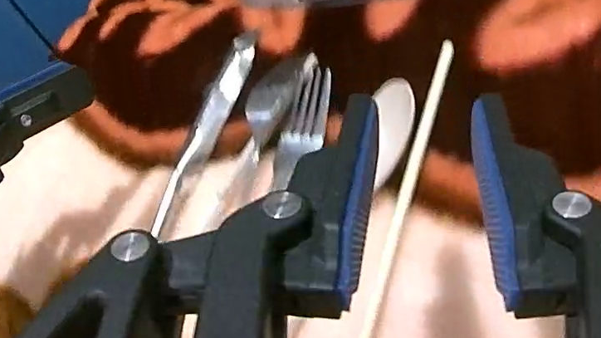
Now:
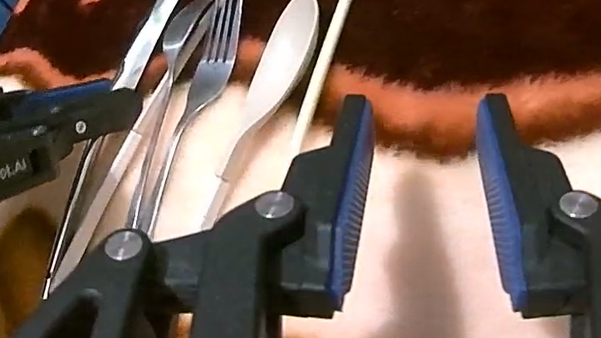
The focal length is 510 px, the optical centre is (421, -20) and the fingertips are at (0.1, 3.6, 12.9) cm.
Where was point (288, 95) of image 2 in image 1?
[386, 178]
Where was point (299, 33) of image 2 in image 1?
[395, 121]
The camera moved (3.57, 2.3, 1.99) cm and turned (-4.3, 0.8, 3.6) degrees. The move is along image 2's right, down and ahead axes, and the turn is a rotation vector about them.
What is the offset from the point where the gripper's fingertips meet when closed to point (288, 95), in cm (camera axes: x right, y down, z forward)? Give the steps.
Match in image 1: (386, 178)
Lens distortion: small
Corrected for the turn = (386, 178) rotated by (4.3, -0.8, -3.6) degrees = (391, 137)
Shift in x = 391 - 288 = 103 px
Pixels from centre = 391 - 421 = -30 px
Depth = (focal length · move right - pixels from centre · move ahead) / shift = (510 · 3.57 - (-30) · 1.99) / 103 = (1820.7 - (-59.7)) / 103 = 1880.4 / 103 = 18.3 cm
Right of the camera ≈ -5.0 cm
Down from the camera ≈ 4.3 cm
From the fingertips = (right, down, depth) - fingertips = (-5.0, 4.3, 18.3) - (0.1, 3.6, 12.9) = (-5.1, 0.7, 5.4) cm
If I closed now, would that point be between the fingertips? no
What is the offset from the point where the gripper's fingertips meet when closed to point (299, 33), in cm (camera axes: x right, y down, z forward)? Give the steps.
Match in image 1: (395, 121)
Lens distortion: small
Corrected for the turn = (395, 121) rotated by (4.3, -0.8, -3.6) degrees = (396, 82)
Shift in x = 396 - 299 = 97 px
Pixels from centre = 396 - 421 = -25 px
Depth = (focal length · move right - pixels from centre · move ahead) / shift = (510 · 3.57 - (-25) · 1.99) / 97 = (1820.7 - (-49.75)) / 97 = 1870.45 / 97 = 19.3 cm
Right of the camera ≈ -4.8 cm
Down from the camera ≈ 2.1 cm
From the fingertips = (right, down, depth) - fingertips = (-4.8, 2.1, 19.3) - (0.1, 3.6, 12.9) = (-4.9, -1.5, 6.4) cm
If I closed now, would that point be between the fingertips? no
